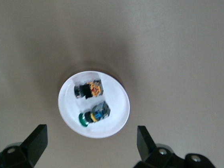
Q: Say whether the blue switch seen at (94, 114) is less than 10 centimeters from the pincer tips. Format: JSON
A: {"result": false}
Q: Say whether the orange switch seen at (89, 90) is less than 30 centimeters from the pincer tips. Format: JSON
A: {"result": true}
